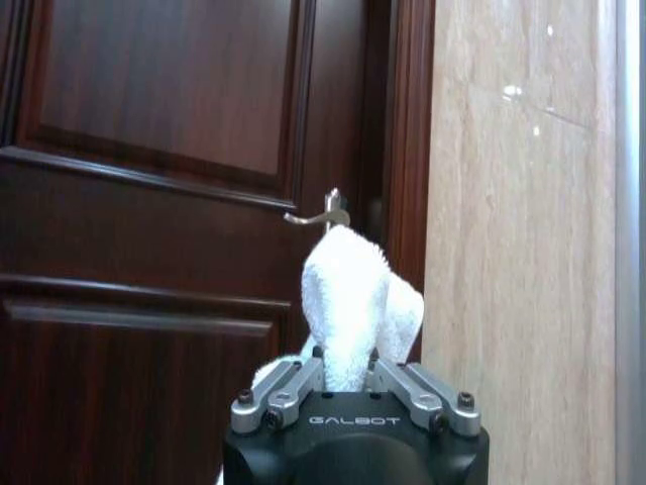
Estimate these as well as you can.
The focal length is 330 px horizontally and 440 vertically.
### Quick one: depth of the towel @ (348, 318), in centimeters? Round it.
19 centimeters

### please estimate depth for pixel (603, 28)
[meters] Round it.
0.76 meters

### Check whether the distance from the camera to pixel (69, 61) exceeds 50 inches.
No

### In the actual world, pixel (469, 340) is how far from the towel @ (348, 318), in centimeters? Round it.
49 centimeters

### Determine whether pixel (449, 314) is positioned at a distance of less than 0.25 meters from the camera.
No

